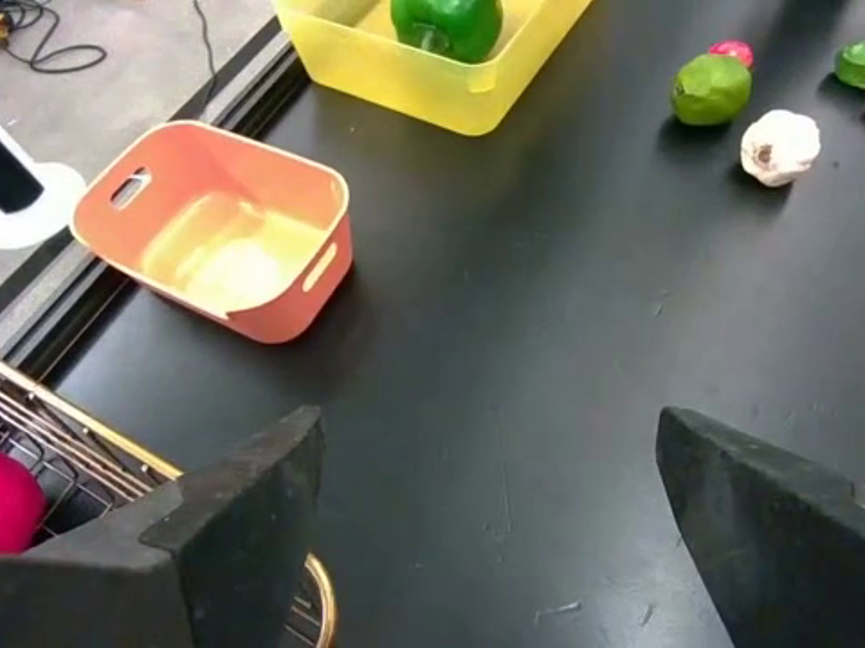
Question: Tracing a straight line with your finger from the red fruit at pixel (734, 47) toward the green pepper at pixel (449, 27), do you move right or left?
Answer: left

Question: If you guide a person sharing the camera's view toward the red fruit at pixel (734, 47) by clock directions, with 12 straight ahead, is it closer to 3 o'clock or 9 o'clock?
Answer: 3 o'clock

